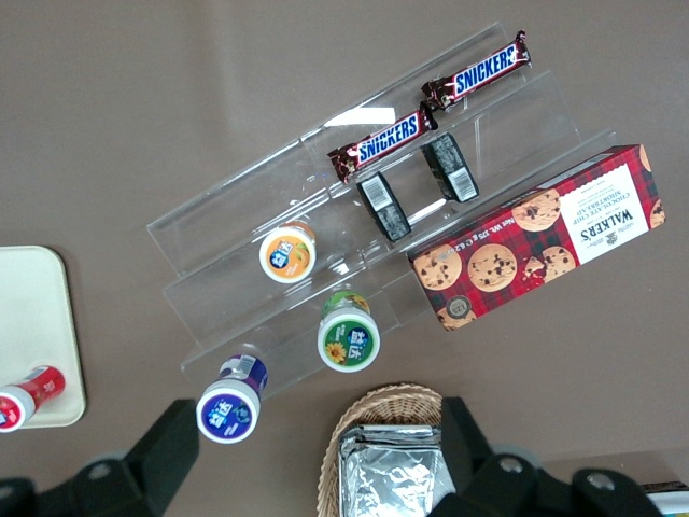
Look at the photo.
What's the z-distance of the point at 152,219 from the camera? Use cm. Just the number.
55.9

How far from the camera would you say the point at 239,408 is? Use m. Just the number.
0.380

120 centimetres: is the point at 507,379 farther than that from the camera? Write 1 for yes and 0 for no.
0

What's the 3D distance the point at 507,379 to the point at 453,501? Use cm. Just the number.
57.6

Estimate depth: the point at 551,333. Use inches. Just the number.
23.7

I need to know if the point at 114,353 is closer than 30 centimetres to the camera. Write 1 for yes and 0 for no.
0

